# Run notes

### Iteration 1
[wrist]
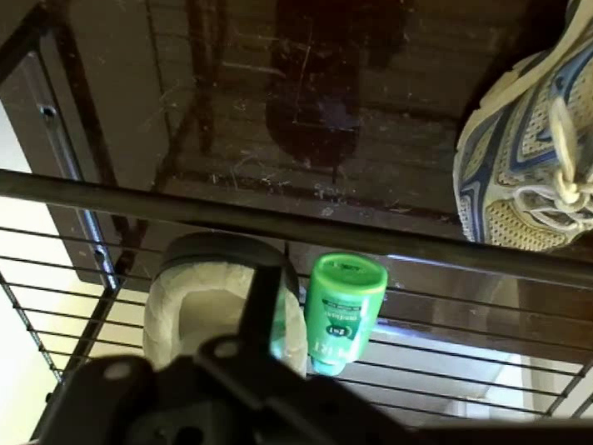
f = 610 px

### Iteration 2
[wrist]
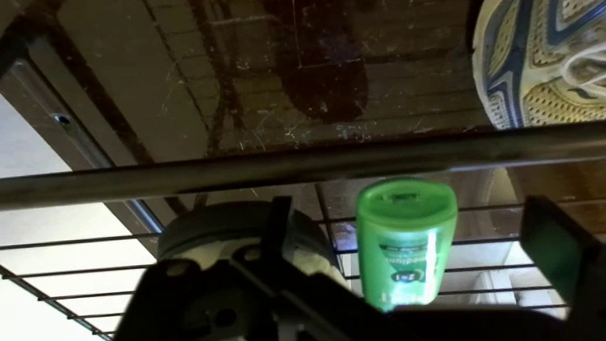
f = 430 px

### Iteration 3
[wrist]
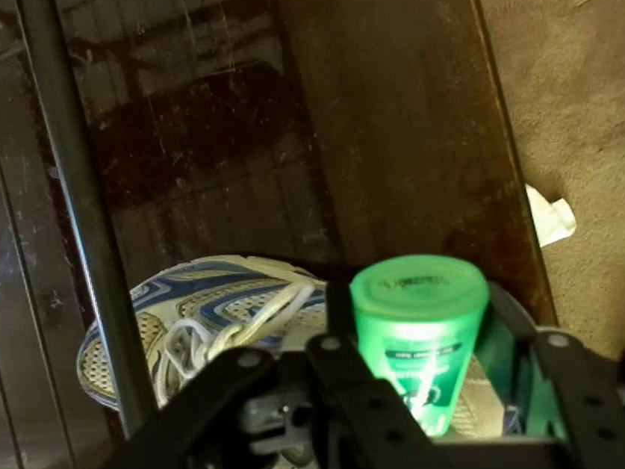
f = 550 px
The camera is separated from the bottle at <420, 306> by 0.149 meters.
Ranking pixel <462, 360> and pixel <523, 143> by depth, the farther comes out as pixel <523, 143>.
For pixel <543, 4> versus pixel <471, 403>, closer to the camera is pixel <471, 403>.
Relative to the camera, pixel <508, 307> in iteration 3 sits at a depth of 0.145 meters.
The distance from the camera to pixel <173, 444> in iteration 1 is 0.114 meters.
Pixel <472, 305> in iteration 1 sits 0.590 meters from the camera.
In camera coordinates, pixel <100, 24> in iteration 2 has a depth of 0.295 meters.
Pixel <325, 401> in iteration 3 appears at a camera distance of 0.106 meters.
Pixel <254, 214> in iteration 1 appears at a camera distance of 0.310 meters.
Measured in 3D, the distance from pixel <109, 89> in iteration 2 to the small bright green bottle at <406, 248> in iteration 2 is 0.269 meters.
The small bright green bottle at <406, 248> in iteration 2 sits 0.180 meters from the camera.
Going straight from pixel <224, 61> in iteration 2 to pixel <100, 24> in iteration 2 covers 0.084 meters.
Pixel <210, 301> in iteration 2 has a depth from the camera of 0.113 meters.
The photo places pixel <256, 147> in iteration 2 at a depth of 0.388 meters.
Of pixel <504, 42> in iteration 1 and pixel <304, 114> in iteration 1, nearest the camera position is pixel <504, 42> in iteration 1.
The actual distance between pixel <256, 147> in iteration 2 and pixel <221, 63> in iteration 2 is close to 0.094 meters.
